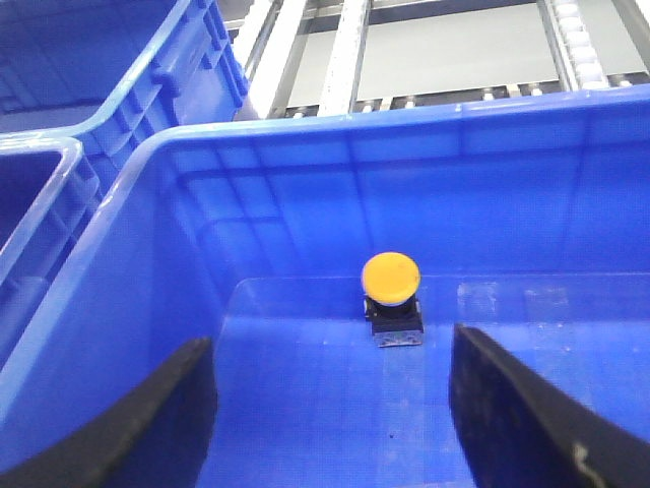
Input: Along the viewing direction, how far away is point (621, 96) (metres)? Roughly is fine.
Output: roughly 0.27 m
Input: What's the as-the-crow-flies distance from point (621, 96) to point (527, 279) (metres)? Roughly is fine.
Output: roughly 0.15 m
Input: Could you check if point (300, 235) is closer to the camera than 0.91 m?
Output: yes
Input: Next: point (43, 318) or point (581, 360), which is closer to the camera?
Output: point (43, 318)
Input: Tell me if point (527, 279) is nearer to the camera than 0.7 m.
Output: yes
Input: Estimate depth: point (504, 308). (in metres) Roughly is fine.
Output: roughly 0.37 m
Input: Depth reading at point (261, 188) (metres)? Roughly is fine.
Output: roughly 0.35 m
